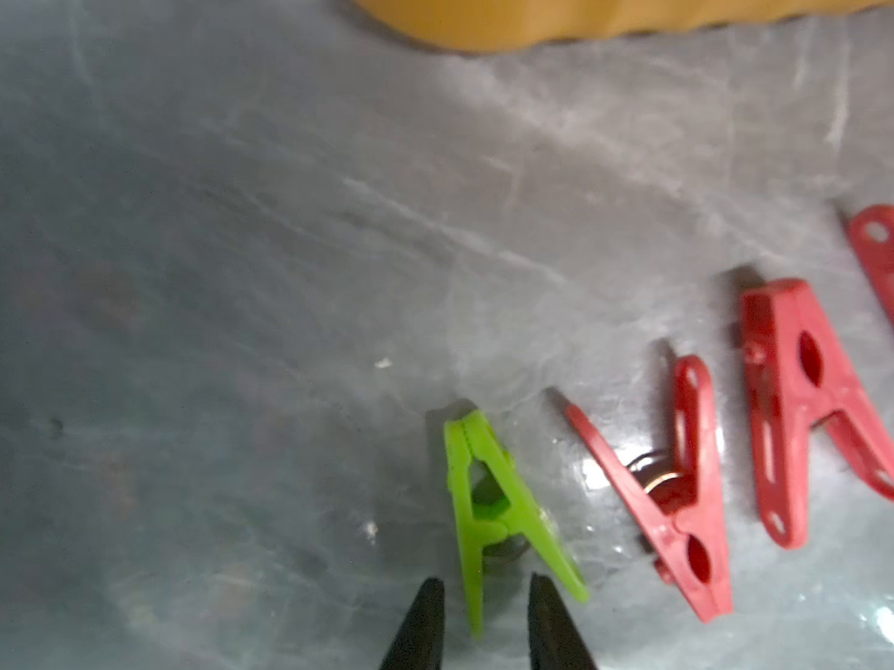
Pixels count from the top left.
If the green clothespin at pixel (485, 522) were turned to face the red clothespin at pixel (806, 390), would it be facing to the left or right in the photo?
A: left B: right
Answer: B
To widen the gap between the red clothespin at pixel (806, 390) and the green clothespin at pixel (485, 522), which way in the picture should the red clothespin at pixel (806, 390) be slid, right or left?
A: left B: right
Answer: B
